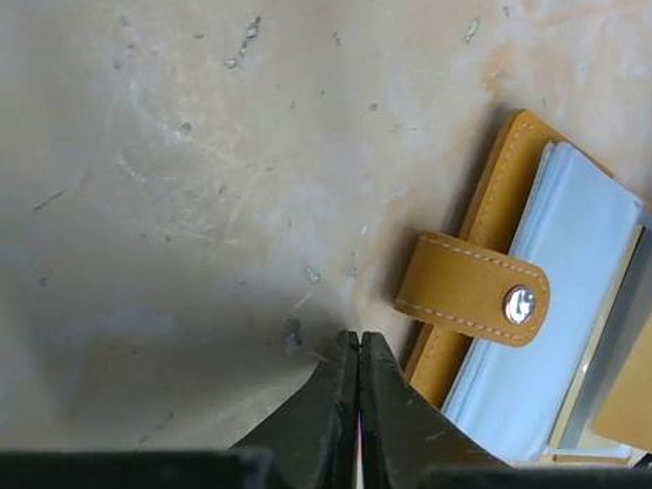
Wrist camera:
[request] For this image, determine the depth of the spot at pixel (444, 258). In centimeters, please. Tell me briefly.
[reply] Depth: 14.7 centimeters.
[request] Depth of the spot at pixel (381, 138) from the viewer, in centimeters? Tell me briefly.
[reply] About 14.3 centimeters.
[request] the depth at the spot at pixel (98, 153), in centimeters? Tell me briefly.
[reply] About 10.8 centimeters.
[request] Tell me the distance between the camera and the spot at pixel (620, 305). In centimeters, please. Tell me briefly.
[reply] Around 20.9 centimeters.
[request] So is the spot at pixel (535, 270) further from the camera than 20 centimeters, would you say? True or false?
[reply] False.
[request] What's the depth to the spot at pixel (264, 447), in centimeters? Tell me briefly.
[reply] 8.1 centimeters or so.
